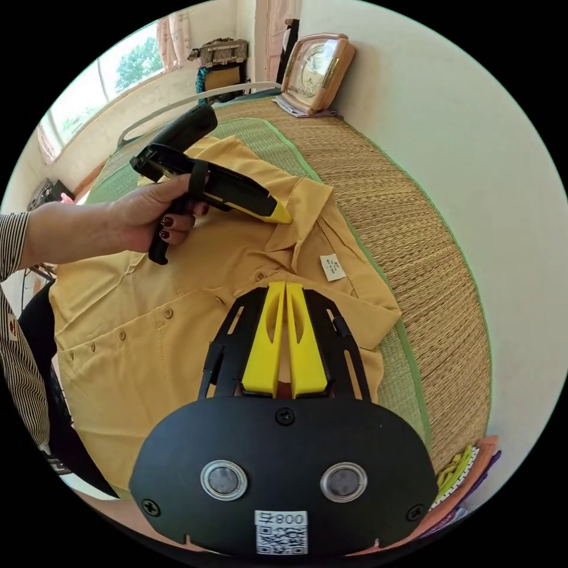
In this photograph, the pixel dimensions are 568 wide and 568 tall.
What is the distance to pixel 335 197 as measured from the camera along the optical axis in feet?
0.900

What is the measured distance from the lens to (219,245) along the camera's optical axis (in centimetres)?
23.1

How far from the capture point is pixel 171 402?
168mm

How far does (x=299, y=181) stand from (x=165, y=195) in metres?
0.200

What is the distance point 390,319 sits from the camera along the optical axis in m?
0.175

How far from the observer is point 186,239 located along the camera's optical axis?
232 mm

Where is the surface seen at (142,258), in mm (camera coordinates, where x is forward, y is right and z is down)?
(226, -258, -52)

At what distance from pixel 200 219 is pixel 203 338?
18.6 centimetres

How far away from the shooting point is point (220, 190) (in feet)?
0.517

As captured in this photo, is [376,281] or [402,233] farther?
[402,233]

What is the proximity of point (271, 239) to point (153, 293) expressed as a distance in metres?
0.206

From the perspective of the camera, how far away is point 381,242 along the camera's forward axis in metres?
0.250

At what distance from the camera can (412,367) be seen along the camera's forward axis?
0.634ft

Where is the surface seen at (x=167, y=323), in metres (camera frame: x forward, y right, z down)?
(0.199, -0.172, 0.051)

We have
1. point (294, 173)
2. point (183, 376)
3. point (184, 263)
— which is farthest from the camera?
point (294, 173)

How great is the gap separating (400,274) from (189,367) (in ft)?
1.124

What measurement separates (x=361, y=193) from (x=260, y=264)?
0.822 ft

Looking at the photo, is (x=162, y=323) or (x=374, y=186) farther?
(x=374, y=186)

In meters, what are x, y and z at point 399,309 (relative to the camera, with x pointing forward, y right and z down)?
(0.187, 0.147, 0.028)

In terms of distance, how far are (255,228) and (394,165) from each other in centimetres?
42.9

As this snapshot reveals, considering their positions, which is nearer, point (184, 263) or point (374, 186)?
point (184, 263)

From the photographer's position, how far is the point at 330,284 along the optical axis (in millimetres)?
217

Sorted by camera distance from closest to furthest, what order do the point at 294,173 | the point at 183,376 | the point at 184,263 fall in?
the point at 183,376
the point at 184,263
the point at 294,173
